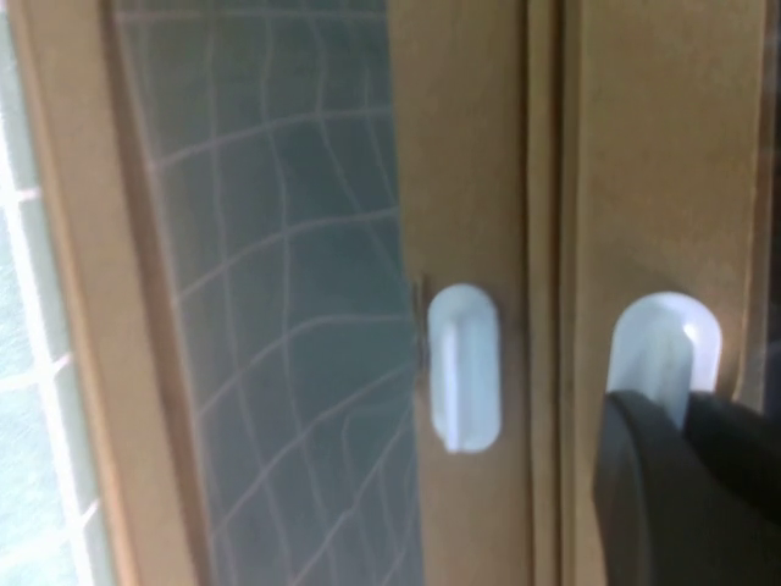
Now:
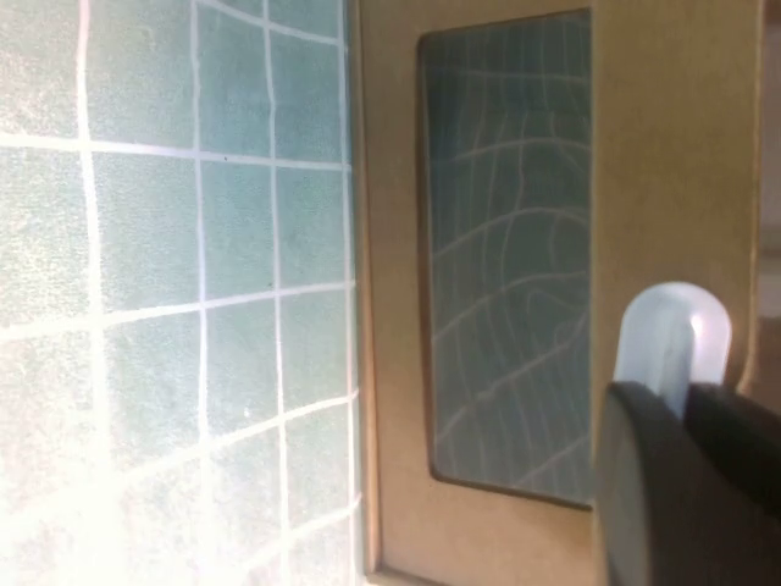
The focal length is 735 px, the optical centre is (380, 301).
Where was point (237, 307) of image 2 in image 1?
out of view
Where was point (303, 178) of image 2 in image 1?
out of view
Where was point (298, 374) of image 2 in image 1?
out of view
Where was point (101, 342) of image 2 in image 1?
out of view
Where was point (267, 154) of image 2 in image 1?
out of view
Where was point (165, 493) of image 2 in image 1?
out of view
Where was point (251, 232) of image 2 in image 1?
out of view
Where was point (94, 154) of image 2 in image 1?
out of view
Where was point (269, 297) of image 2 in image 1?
out of view
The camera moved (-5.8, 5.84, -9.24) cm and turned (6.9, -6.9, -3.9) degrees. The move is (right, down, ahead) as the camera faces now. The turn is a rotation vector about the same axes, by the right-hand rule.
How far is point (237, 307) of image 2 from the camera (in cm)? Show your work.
Match in image 1: out of view, so can't triangulate
Estimated depth ≈ 25.5 cm
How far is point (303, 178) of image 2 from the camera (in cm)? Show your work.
Match in image 1: out of view, so can't triangulate
Estimated depth ≈ 28.5 cm
